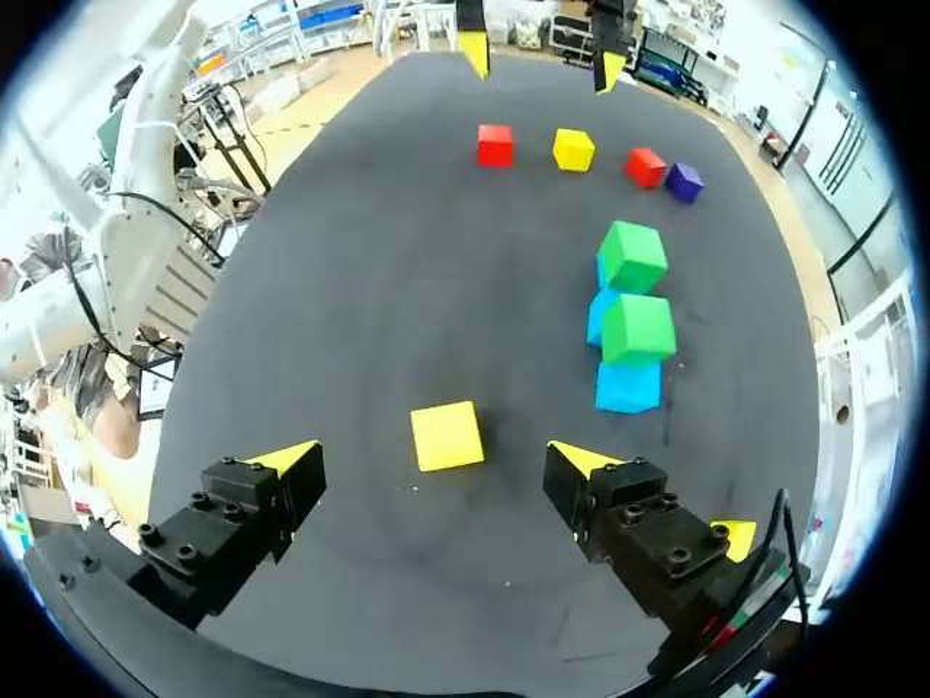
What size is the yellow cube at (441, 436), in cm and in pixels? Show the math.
True span: about 3.1 cm
Edges: (414, 442), (478, 430)
Span in pixels = sqrt((478 - 414)^2 + (442 - 430)^2) = 65 px
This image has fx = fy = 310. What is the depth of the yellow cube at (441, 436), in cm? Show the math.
Depth = focal length * true span / span in pixels = 310 * 3.1 / 65 = 14.8 cm
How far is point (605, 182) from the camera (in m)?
0.239
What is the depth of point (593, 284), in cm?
19.9
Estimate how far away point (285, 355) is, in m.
0.193
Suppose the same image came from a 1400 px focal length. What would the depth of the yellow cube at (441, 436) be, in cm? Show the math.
Depth = focal length * true span / span in pixels = 1400 * 3.1 / 65 = 66.8 cm
